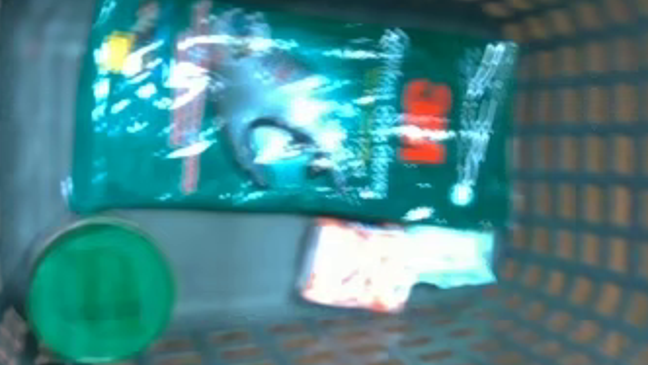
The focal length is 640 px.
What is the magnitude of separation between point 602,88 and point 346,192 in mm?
182

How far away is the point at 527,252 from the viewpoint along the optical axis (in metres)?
0.459

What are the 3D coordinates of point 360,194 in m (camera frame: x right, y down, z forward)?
(0.025, 0.008, 0.433)

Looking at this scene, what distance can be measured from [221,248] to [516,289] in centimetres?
21.5

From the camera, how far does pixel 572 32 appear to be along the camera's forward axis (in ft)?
1.348

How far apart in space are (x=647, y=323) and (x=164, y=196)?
0.987 feet

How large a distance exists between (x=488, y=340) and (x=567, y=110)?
16.5 centimetres

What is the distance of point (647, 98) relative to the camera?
36.7 centimetres

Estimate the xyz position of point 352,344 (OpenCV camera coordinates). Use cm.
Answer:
(1.8, 10.0, 39.3)

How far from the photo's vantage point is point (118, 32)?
377 millimetres

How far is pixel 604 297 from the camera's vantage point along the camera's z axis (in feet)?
1.297

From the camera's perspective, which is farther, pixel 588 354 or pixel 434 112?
pixel 434 112

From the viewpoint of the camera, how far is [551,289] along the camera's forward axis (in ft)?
1.422

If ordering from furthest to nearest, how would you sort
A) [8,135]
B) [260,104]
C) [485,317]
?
[485,317], [260,104], [8,135]

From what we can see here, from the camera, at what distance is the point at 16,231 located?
1.219 ft

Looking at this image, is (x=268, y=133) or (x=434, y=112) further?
(x=434, y=112)

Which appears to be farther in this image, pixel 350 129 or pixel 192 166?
pixel 350 129

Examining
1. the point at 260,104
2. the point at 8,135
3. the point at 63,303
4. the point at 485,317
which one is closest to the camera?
the point at 63,303

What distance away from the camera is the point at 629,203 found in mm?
378

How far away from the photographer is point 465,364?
14.51 inches

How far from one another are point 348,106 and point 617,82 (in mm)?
175

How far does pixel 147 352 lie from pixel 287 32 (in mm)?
210

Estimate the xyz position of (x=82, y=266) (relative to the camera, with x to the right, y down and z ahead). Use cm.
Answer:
(-11.2, 3.9, 30.9)
